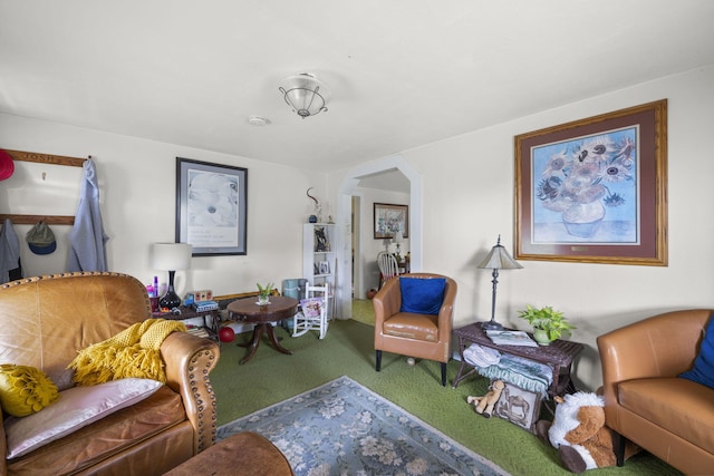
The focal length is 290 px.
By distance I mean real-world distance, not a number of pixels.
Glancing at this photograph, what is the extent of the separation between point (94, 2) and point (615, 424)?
3.29 meters

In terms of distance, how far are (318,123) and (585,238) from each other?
238cm

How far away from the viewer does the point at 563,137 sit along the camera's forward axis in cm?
233

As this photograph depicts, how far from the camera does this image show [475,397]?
2.21 metres

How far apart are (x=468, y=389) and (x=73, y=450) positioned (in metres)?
2.40

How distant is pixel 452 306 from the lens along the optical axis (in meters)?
2.48

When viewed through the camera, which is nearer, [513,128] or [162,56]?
[162,56]

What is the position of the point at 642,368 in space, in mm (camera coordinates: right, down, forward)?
(1603, 734, 1648)

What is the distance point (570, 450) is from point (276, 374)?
7.12 ft

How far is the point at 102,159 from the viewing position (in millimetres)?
2900

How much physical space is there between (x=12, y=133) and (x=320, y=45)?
9.54 feet

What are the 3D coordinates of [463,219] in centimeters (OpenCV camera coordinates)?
(108, -19, 296)

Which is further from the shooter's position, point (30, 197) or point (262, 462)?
point (30, 197)

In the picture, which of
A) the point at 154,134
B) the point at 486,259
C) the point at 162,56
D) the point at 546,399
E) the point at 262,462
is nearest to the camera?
the point at 262,462

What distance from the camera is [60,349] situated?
5.10ft

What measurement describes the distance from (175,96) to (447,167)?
2496mm

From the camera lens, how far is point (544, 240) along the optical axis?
95.8 inches

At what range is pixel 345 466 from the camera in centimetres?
160

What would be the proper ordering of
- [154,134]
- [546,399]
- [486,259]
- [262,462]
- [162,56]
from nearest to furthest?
[262,462], [162,56], [546,399], [486,259], [154,134]

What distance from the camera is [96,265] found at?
2.72 m

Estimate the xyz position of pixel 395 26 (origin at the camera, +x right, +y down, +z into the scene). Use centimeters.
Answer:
(19, -105, 145)

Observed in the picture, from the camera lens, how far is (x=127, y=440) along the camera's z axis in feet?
4.08
